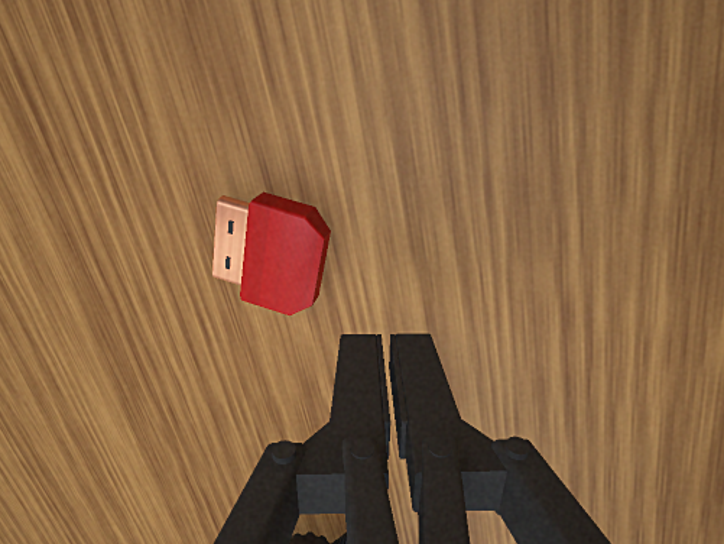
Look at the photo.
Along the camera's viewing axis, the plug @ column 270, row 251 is fourteen centimetres out.
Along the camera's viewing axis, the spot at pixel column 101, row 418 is twenty-one centimetres out.
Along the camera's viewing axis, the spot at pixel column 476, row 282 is fourteen centimetres out.
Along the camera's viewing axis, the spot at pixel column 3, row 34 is fourteen centimetres out.
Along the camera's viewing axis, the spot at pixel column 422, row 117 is twelve centimetres out.
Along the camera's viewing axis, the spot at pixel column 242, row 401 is eighteen centimetres out.
